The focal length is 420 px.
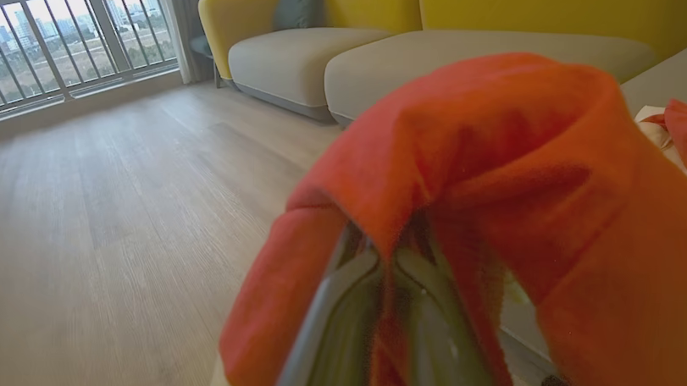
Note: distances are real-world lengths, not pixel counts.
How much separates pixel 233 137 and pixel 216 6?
1.16 m

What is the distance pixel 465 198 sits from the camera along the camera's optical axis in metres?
0.10

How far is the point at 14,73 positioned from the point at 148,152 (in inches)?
76.52

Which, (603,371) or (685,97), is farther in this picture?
(685,97)

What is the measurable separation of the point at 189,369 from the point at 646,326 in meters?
0.99

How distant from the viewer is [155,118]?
282.6cm

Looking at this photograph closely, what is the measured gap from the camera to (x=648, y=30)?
1109 mm

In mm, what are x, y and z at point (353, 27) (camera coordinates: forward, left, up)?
(2407, -53, 985)

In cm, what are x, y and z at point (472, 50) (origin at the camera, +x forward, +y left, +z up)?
(129.6, -42.0, 47.1)

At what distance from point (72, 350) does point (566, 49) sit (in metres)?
1.50

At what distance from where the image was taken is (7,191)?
7.077ft

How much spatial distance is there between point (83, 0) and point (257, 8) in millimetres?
1557

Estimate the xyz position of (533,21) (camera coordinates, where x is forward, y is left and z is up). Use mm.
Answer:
(1440, -711, 647)

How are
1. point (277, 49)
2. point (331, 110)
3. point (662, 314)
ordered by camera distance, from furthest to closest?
point (277, 49), point (331, 110), point (662, 314)

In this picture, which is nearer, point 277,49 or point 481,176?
point 481,176

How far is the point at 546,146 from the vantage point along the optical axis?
0.09 metres

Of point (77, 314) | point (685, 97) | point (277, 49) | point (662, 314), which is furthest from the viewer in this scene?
point (277, 49)

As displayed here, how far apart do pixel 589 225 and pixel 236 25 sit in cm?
310.7

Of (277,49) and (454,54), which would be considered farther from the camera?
(277,49)

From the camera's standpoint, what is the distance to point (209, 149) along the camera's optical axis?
2.08 metres

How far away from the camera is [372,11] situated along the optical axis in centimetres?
222.0

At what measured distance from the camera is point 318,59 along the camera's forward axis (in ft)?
6.24

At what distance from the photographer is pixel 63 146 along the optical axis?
2.66 m
